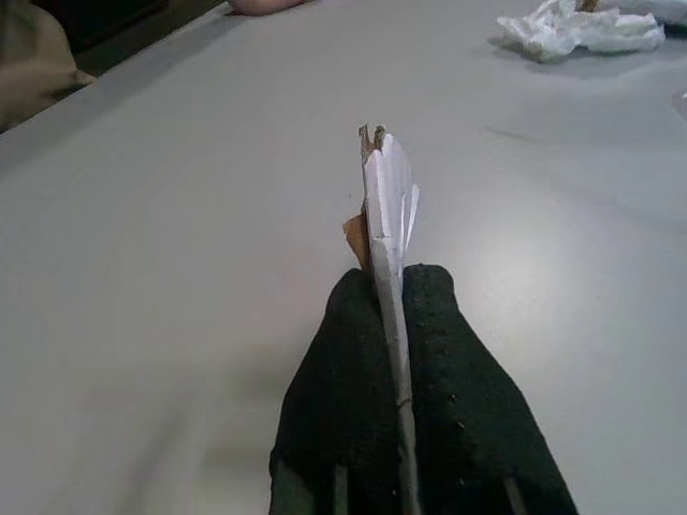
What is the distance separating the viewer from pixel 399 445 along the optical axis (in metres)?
0.065

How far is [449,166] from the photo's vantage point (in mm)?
249

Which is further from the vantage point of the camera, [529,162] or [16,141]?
[16,141]

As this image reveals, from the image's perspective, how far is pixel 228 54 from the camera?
1.408ft

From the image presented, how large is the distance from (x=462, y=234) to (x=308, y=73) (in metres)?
0.223

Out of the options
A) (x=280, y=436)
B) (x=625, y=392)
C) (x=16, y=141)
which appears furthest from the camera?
(x=16, y=141)

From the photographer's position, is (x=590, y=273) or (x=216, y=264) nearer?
(x=590, y=273)

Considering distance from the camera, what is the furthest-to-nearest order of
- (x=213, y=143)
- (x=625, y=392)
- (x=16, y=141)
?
1. (x=16, y=141)
2. (x=213, y=143)
3. (x=625, y=392)

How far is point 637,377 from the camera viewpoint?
6.05 inches

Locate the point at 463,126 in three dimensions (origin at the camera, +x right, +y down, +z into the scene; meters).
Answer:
(0.073, -0.084, 0.273)

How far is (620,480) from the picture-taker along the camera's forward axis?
13.5cm

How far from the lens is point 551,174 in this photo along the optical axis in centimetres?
23.0

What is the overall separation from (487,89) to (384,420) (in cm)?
28.7

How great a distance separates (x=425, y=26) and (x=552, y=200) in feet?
0.783

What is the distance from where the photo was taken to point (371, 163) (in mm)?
87

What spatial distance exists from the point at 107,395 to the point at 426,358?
176 mm

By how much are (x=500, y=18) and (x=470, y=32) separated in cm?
3.5

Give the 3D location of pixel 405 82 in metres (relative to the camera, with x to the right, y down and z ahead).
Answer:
(0.044, -0.131, 0.323)

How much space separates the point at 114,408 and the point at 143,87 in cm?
33.7

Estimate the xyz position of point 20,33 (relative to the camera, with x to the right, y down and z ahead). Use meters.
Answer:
(-0.315, -0.221, 0.429)

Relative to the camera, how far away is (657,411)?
14.5 cm

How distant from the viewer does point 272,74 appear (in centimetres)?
37.8

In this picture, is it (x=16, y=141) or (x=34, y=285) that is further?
(x=16, y=141)
